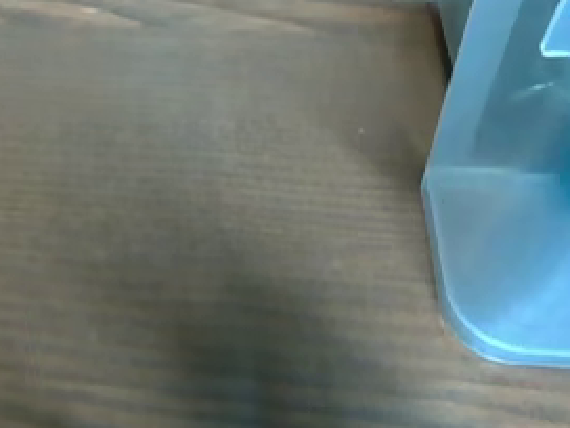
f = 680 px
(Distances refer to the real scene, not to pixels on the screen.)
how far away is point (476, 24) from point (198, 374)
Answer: 12.9 cm
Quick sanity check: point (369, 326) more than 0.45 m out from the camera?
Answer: no
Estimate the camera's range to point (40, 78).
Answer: 26.8 cm
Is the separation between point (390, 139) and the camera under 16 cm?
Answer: no
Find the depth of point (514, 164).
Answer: 25.3 cm
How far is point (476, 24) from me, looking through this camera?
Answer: 20.4 cm
